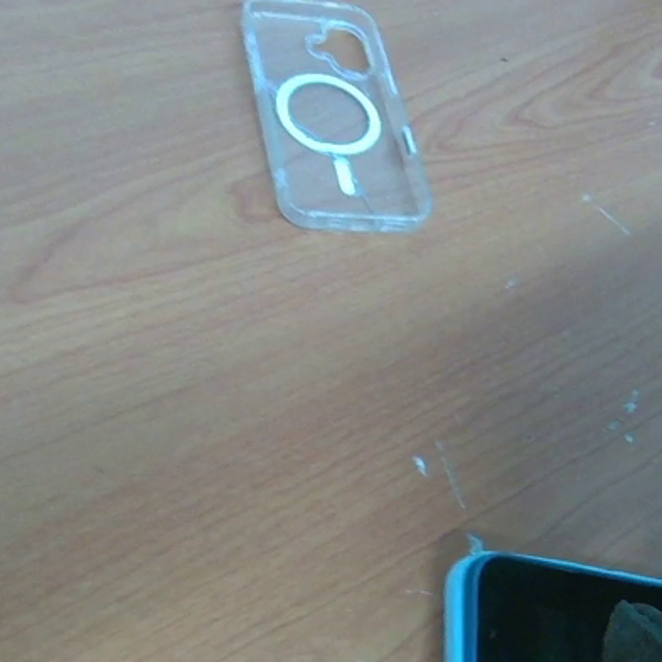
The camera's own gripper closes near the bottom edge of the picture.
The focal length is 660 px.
### Can you confirm the phone at pixel column 524, row 615 lies to the right of the end effector? Write 1 for yes and 0 for no.
1

### What's the depth to the phone at pixel column 524, row 615? Answer in cm.
23.0

